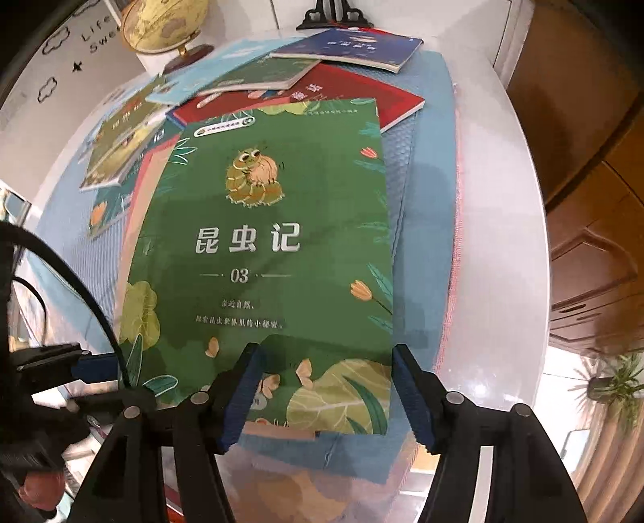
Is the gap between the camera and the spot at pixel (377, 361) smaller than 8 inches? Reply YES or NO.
YES
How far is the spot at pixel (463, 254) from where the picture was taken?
~5.7 inches
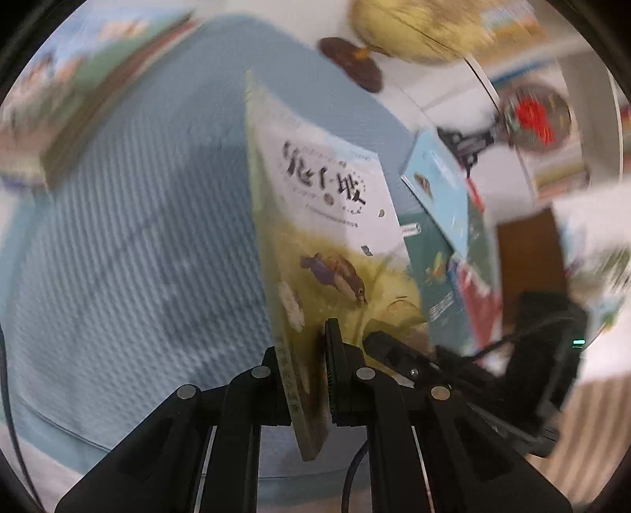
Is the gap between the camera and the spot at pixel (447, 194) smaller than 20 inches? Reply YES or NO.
YES
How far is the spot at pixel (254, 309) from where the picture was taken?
~5.4 inches
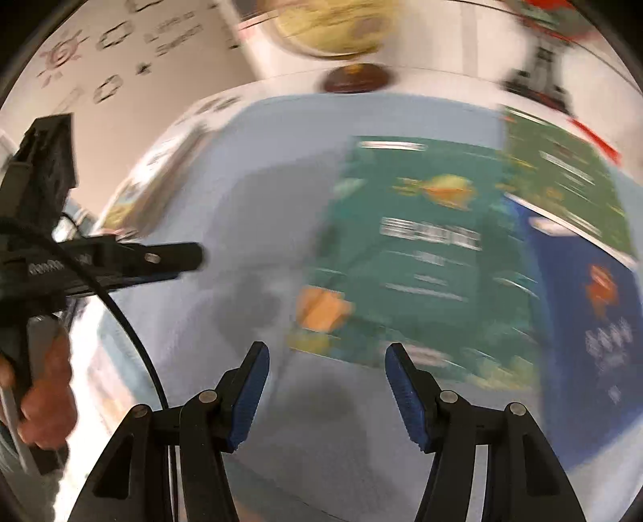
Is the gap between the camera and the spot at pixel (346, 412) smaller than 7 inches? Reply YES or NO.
YES
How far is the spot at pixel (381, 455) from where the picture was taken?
~4.8 inches
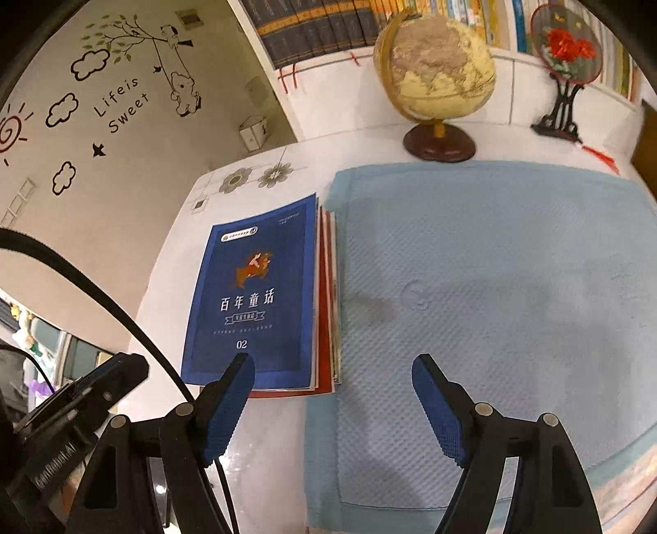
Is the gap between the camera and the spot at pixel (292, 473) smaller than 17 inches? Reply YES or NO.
YES
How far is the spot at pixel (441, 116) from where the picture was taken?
~11.0 inches
